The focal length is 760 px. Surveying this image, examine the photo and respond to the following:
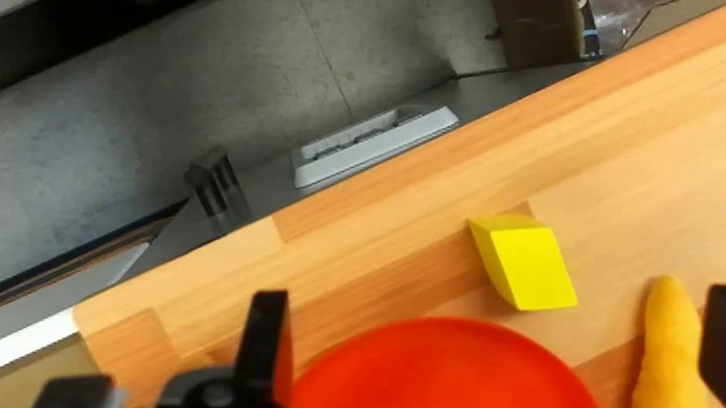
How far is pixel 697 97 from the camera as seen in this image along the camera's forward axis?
381 millimetres

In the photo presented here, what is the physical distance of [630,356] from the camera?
1.288ft

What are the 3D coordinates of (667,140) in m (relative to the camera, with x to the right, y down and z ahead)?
(0.153, -0.032, 0.382)

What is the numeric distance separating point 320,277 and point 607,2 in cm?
61.0

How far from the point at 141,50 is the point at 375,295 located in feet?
2.138

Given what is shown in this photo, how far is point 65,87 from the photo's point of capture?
91.8 centimetres

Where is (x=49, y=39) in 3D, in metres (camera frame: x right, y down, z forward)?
(-0.358, -0.187, 0.880)

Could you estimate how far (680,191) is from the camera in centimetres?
38.5

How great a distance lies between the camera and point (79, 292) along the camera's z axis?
0.429 meters

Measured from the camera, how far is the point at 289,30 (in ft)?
3.093

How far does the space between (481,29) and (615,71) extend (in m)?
0.612

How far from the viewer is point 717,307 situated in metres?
0.154

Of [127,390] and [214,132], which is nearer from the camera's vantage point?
[127,390]

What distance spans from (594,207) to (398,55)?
2.019 ft

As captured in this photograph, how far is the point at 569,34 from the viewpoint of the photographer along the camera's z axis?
582mm

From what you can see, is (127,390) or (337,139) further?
(337,139)

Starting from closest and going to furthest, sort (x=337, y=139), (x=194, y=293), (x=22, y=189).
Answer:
(x=194, y=293) < (x=337, y=139) < (x=22, y=189)
